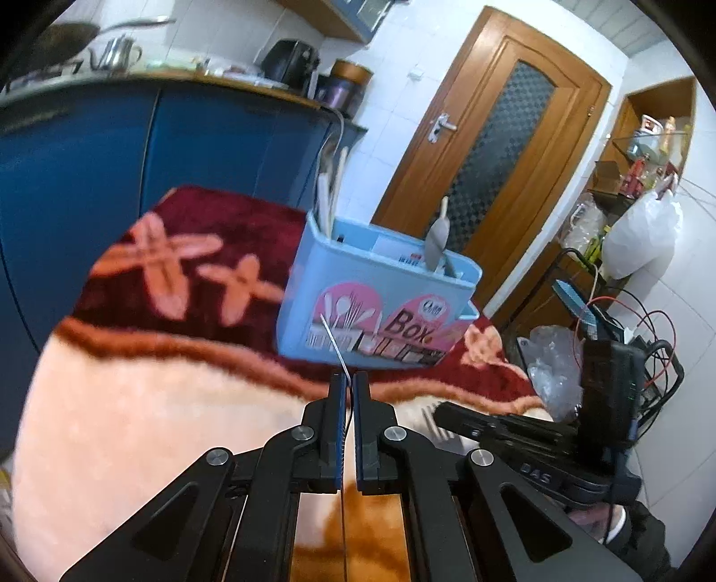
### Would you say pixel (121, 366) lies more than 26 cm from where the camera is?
no

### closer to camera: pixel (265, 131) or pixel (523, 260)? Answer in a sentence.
I'd say pixel (265, 131).

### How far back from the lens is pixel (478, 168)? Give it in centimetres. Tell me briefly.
About 120.3 cm.

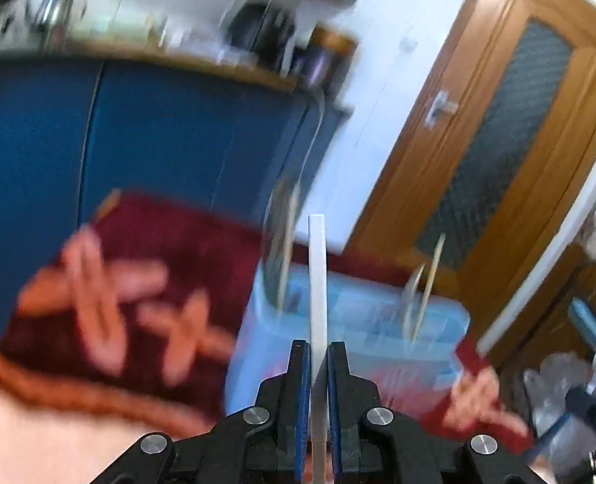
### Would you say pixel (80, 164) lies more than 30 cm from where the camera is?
yes

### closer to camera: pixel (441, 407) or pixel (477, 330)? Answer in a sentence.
I'd say pixel (441, 407).

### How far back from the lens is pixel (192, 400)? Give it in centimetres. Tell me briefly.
About 22.9 cm.

